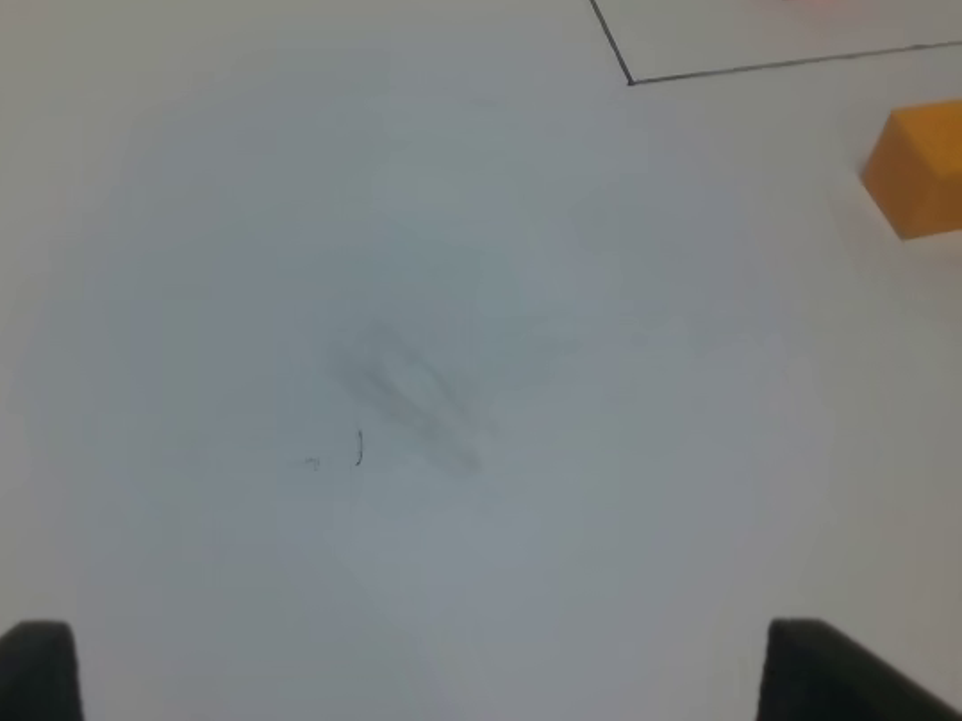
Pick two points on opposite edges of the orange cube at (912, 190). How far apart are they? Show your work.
Physical size ≈ 5.4 cm
Edges: (912, 107), (912, 238)
Apparent size = 238 - 107 = 131 px
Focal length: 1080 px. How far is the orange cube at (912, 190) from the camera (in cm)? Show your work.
Depth = focal length * physical size / apparent size = 1080 * 5.4 / 131 = 44.5 cm
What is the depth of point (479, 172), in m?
0.49
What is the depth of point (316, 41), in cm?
53.8
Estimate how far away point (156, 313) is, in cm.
44.3
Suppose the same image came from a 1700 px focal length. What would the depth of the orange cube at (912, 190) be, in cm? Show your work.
Depth = focal length * physical size / apparent size = 1700 * 5.4 / 131 = 70.1 cm
